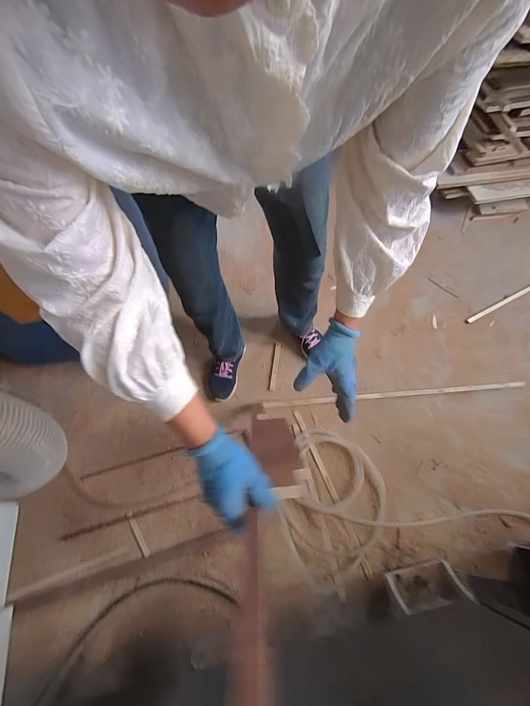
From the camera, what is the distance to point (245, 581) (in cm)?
83.0

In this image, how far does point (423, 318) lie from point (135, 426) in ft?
3.959

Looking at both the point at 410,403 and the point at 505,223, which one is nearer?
the point at 410,403

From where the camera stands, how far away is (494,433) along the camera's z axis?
100.0 cm

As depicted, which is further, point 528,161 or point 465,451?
point 528,161

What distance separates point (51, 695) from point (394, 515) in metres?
1.012

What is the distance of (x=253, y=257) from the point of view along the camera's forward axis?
1.355 m

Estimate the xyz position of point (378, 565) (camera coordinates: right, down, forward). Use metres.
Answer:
(0.335, 0.629, 0.837)

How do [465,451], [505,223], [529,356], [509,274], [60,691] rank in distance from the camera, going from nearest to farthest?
[60,691]
[465,451]
[529,356]
[509,274]
[505,223]

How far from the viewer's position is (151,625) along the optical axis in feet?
2.664

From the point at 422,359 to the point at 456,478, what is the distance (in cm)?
43.7

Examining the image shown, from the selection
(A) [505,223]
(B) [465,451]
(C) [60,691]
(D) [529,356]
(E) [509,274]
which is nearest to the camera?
(C) [60,691]

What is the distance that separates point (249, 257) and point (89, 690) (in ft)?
4.890

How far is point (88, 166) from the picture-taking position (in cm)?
20.5

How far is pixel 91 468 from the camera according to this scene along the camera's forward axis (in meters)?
0.984

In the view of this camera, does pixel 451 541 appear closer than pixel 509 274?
Yes

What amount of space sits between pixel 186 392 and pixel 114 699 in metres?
0.977

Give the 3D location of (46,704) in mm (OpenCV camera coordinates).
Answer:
(-534, 862, 706)

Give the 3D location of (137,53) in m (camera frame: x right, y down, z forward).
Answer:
(-0.072, -0.170, 0.181)

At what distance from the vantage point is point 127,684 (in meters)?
0.768

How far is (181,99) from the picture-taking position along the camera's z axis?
221 millimetres

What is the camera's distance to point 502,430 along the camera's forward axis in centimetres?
100.9

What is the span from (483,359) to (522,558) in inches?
26.98
